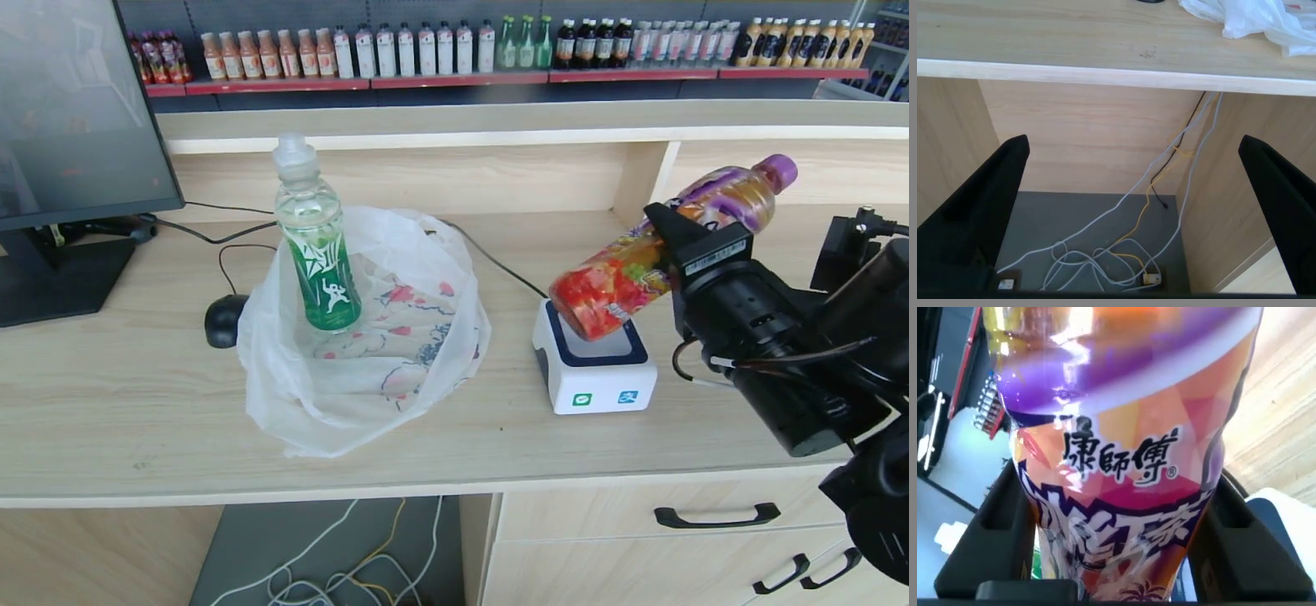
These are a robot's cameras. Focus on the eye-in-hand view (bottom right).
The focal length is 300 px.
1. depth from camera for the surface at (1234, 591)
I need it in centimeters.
7.0
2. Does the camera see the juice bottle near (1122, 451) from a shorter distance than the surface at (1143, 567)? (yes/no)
yes
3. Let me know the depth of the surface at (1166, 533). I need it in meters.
0.081
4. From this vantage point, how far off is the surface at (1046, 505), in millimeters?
75
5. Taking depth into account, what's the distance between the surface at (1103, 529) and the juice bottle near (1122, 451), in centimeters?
2.3
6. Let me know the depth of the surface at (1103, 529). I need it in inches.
2.9
